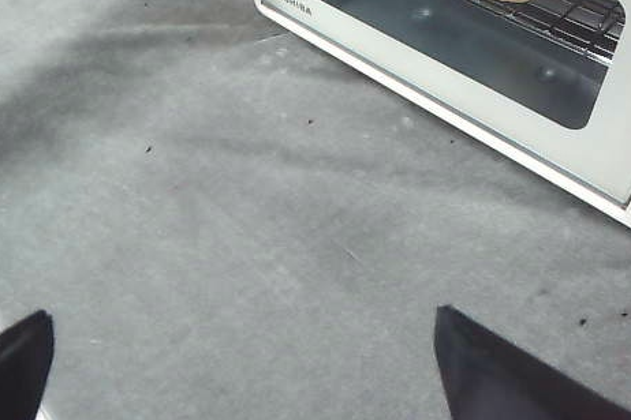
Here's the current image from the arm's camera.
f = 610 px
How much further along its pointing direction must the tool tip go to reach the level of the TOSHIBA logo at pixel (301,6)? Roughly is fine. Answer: The TOSHIBA logo at pixel (301,6): 15 inches.
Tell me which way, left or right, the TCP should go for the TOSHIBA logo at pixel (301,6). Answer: Right, judging by the image.
